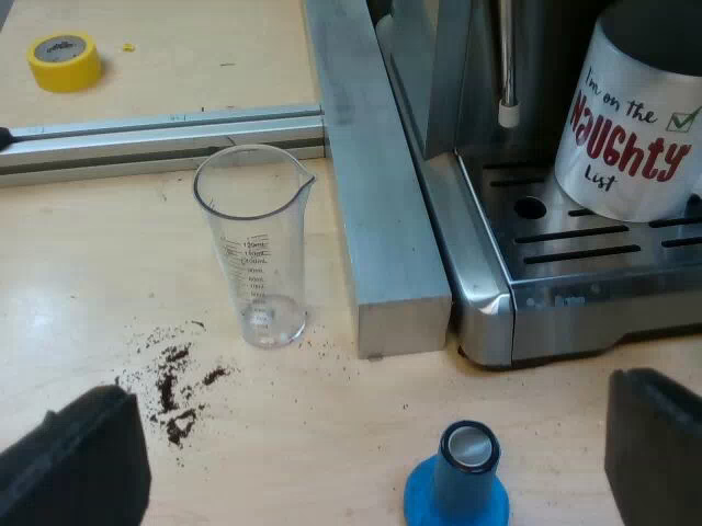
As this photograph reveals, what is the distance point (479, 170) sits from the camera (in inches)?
16.08

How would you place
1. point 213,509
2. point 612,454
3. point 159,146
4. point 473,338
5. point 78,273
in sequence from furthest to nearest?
point 159,146 → point 78,273 → point 473,338 → point 213,509 → point 612,454

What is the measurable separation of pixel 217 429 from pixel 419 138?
0.219m

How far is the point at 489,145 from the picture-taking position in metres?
0.421

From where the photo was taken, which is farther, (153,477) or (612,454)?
(153,477)

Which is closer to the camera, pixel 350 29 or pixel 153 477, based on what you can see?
pixel 153 477

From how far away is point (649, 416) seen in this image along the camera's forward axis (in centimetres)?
10.2

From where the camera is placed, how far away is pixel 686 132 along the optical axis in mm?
330

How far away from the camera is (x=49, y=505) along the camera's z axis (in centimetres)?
9.0

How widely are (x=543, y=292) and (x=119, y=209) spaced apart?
0.964ft

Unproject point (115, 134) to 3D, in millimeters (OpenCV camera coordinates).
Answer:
(-174, -104, 478)

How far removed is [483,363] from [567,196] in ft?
0.370

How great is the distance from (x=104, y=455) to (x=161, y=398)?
0.910ft

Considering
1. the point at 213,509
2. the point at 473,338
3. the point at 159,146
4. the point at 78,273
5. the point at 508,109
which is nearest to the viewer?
the point at 213,509

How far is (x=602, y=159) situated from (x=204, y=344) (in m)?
0.247

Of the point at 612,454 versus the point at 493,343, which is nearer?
the point at 612,454

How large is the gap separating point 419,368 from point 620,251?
0.424 ft

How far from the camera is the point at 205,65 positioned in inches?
22.86

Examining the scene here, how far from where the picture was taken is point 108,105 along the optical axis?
0.542 m

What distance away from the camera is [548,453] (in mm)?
349

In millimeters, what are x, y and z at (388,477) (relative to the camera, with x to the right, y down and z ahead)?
(15, 101, 340)

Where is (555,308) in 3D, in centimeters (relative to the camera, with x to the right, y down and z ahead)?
(10.1, 1.5, 34.6)

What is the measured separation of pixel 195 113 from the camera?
53.6 cm
